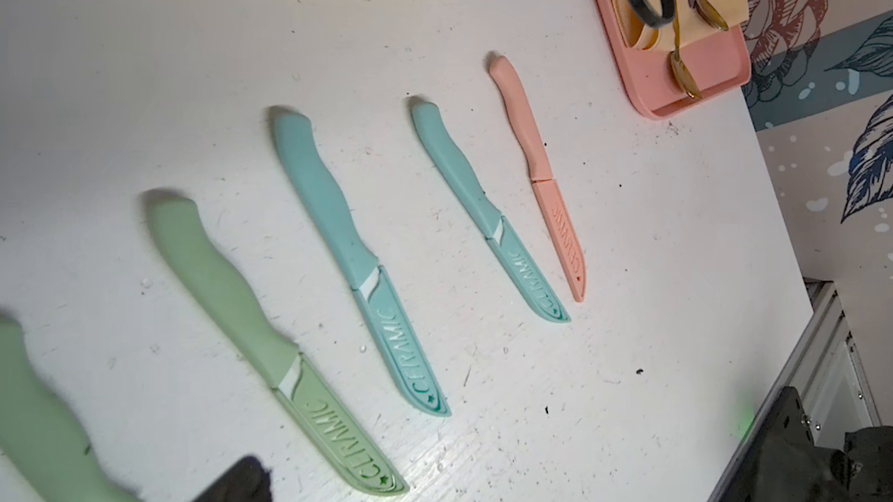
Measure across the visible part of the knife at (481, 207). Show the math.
Real size ~ 16.3 cm
Edges: (415, 103), (554, 321)
Size in pixels = sqrt((554 - 415)**2 + (321 - 103)**2) = 259 px
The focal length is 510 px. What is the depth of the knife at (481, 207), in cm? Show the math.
Distance = focal length * real size / size in pixels = 510 * 16.3 / 259 = 32.1 cm
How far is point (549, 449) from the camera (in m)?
0.33
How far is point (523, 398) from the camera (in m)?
0.32
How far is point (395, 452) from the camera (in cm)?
26.4
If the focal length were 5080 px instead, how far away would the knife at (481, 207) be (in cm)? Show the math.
Distance = focal length * real size / size in pixels = 5080 * 16.3 / 259 = 319.7 cm
